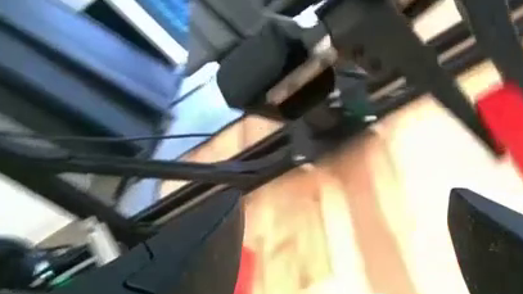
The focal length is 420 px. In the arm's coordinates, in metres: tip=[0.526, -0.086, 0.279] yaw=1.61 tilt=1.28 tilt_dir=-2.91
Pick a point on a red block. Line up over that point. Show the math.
Red block: pixel (510, 116)
Spot straight below the gripper: below the image
Gap right in the image ≈ 0.048 m
Gap up in the image ≈ 0.053 m
Image right, in the arm's axes = (cos(yaw), sin(yaw)) = (cos(1.61), sin(1.61)) = (-0.039, 0.999)
Image up, in the arm's axes = (-sin(yaw), cos(yaw)) = (-0.999, -0.039)
Move = gap right * image right + gap up * image up = 0.048 * (-0.039, 0.999) + 0.053 * (-0.999, -0.039) = (-0.055, 0.046) m
New position = tip + move = (0.526, -0.086) + (-0.055, 0.046) = (0.471, -0.040) m
Length of the move = sqrt((-0.055)^2 + 0.046^2) = 0.072 m
Lined up to begin with (within 0.02 m)? 0.072 >= 0.02, so no
